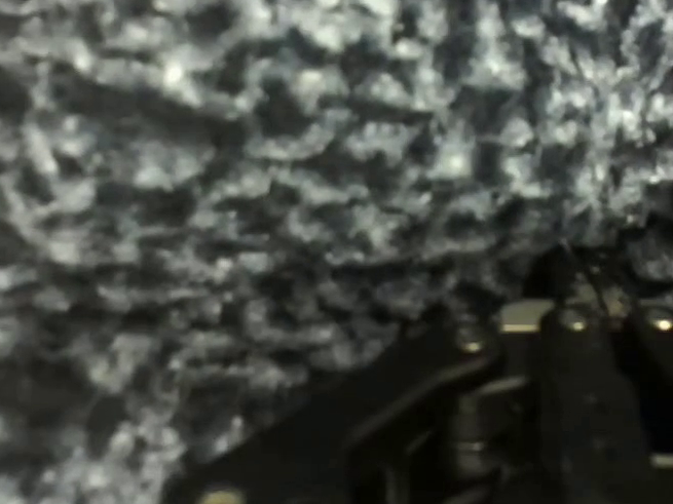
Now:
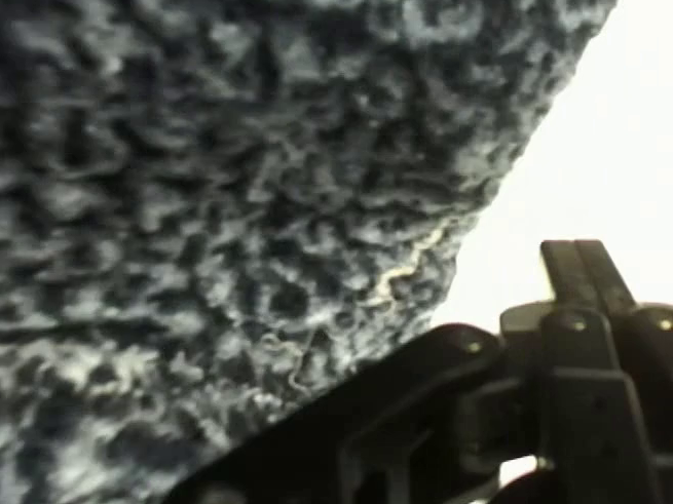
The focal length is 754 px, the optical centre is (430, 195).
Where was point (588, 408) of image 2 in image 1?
on the gripper
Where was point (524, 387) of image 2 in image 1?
on the gripper
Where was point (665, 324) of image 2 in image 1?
on the gripper
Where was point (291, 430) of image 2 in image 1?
on the gripper
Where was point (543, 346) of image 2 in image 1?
on the gripper
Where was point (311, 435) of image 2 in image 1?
on the gripper
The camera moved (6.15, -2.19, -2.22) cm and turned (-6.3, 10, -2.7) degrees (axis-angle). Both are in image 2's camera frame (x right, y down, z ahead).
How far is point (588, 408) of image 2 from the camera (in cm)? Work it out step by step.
Same point in image 1: it moves with the camera, so can't triangulate
Depth by eye ≈ 9.6 cm
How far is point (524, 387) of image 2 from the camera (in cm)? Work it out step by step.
Same point in image 1: it moves with the camera, so can't triangulate
Depth by eye ≈ 12.1 cm
